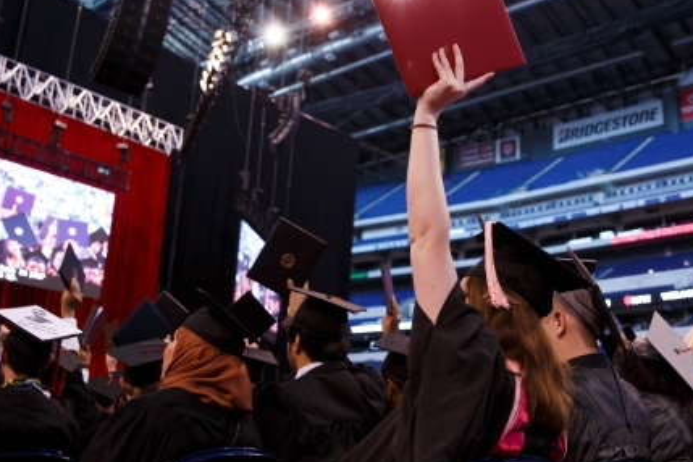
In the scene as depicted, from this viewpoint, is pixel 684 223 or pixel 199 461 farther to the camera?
pixel 684 223

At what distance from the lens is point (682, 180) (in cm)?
2645

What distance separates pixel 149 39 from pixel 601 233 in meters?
24.4

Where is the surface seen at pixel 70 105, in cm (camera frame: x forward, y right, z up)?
(1179, -413, 190)

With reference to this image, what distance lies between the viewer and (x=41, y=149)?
11.5 m

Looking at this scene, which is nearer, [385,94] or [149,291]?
[149,291]

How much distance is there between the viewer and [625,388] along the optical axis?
6.98 ft

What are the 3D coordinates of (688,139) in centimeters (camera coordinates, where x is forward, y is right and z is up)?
(2627, 1266, 337)

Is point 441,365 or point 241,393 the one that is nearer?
point 441,365

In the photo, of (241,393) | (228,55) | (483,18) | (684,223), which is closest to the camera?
(483,18)

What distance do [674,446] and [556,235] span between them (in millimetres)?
29456

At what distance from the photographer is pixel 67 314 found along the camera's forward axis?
4428mm

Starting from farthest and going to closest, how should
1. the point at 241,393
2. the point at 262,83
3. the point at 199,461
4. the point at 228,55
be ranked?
the point at 262,83 → the point at 228,55 → the point at 241,393 → the point at 199,461

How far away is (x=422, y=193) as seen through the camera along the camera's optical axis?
4.49 feet

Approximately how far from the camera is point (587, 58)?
23995mm

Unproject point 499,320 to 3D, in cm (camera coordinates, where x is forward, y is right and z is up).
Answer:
(155, 32, -19)

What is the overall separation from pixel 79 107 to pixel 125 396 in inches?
334

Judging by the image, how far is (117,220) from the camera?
1249 cm

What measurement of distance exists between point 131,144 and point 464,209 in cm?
2000

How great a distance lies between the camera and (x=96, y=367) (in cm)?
928

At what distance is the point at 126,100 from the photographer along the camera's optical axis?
43.8 ft

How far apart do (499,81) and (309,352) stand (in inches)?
930

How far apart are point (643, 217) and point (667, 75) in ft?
19.7
